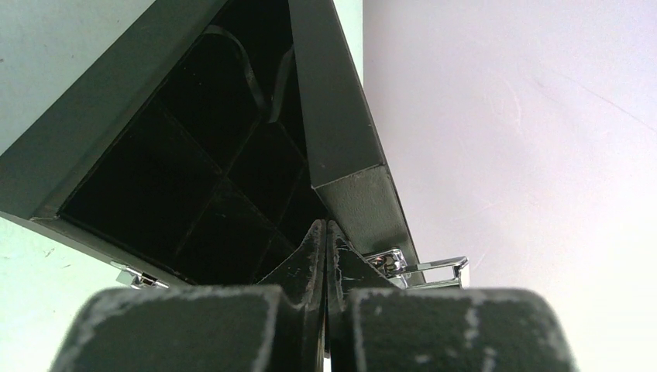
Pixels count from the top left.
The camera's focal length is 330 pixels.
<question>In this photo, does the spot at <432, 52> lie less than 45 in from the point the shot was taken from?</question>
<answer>Yes.</answer>
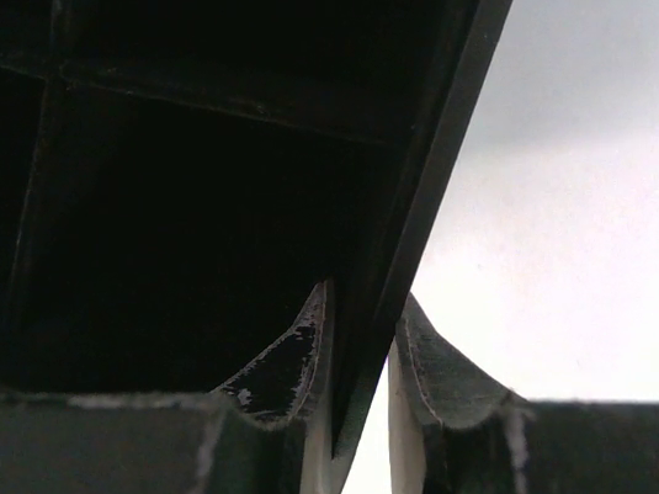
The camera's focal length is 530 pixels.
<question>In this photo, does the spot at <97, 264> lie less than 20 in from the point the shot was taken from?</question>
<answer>Yes.</answer>
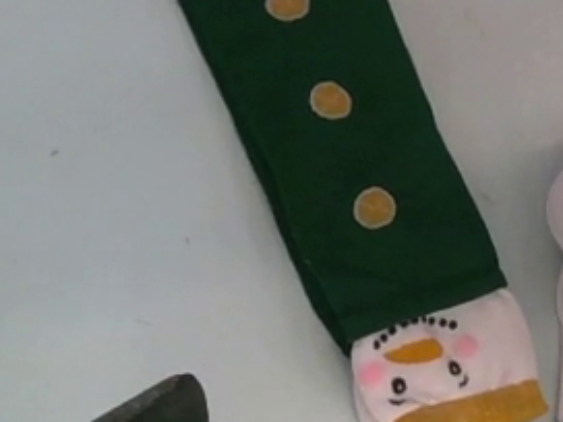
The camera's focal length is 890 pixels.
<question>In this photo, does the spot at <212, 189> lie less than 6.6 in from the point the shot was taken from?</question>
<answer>No.</answer>
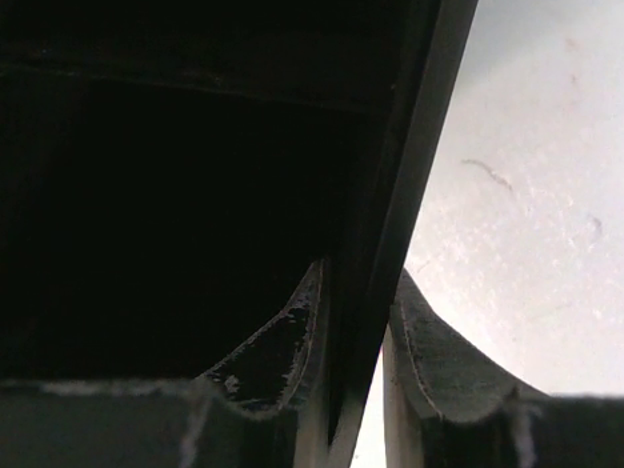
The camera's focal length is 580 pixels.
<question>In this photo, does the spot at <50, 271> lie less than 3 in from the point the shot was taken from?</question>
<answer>No.</answer>
